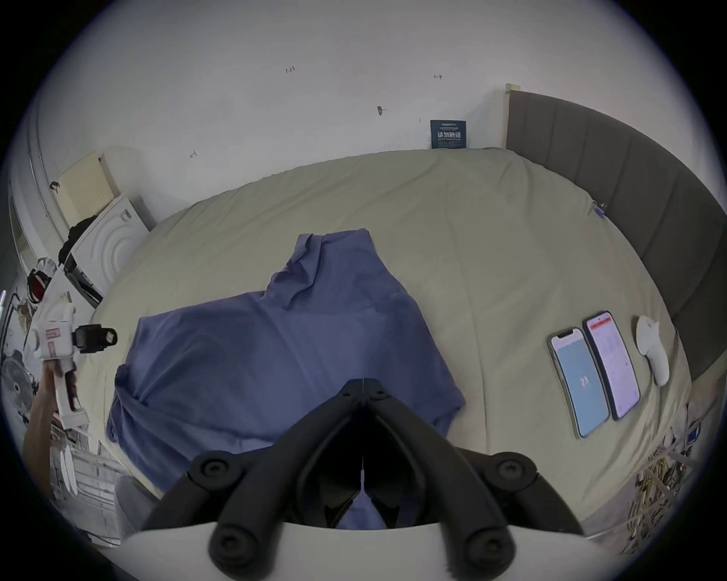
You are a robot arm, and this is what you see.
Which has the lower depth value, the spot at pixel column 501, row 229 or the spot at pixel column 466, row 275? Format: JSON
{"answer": "spot at pixel column 466, row 275"}

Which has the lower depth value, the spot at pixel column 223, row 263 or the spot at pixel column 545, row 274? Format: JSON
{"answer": "spot at pixel column 545, row 274"}

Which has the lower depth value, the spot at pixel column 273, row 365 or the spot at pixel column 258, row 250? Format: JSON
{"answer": "spot at pixel column 273, row 365"}

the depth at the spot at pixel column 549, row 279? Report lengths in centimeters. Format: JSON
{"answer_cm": 26.4}

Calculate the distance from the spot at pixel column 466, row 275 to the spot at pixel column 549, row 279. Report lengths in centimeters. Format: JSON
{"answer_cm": 15.2}

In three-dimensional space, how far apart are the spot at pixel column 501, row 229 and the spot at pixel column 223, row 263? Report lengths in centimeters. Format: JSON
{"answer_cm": 58.5}

